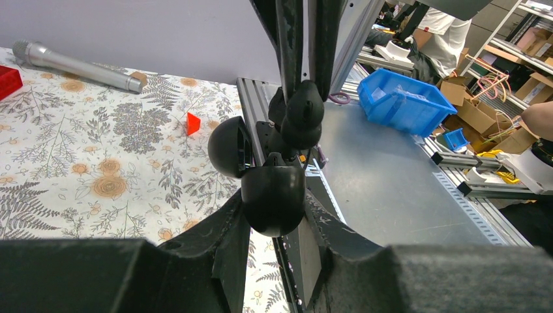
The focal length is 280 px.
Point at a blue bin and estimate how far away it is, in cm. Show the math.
Location: (403, 104)
Edges: (357, 88), (444, 117)
Apparent span = √((444 − 357)² + (117 − 88)²) = 92 px
Physical span ≈ 26.3 cm
Distance = focal length × physical span ÷ apparent span = 280 × 26.3 ÷ 92 = 80.0 cm
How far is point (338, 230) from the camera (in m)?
0.089
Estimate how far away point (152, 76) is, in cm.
66.1
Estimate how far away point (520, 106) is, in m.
3.048
